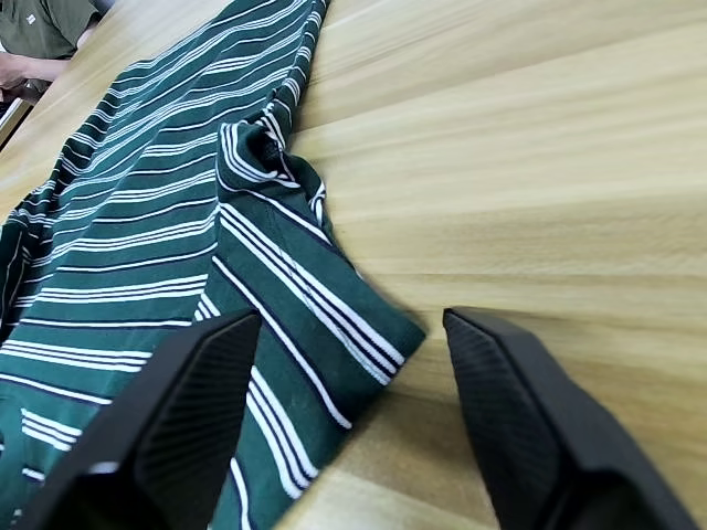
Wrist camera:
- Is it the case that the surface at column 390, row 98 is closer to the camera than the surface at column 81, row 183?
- yep
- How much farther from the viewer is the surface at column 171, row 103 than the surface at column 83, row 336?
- 9.2 centimeters
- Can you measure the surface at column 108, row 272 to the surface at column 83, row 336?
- 4.1 centimeters
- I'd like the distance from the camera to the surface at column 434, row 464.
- 9.4 centimeters
